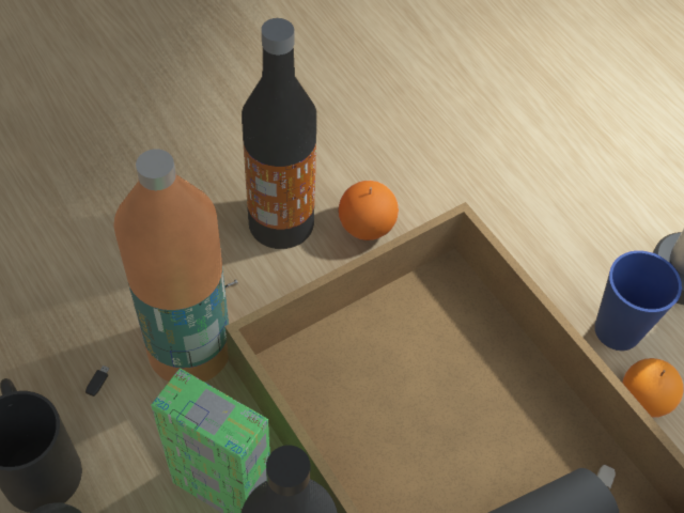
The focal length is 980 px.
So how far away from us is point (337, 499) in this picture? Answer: About 890 mm
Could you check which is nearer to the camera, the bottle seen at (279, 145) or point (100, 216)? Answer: The bottle seen at (279, 145)
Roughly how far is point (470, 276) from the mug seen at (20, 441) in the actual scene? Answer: About 506 mm
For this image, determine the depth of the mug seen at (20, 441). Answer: About 965 mm
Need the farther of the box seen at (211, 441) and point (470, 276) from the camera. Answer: Point (470, 276)
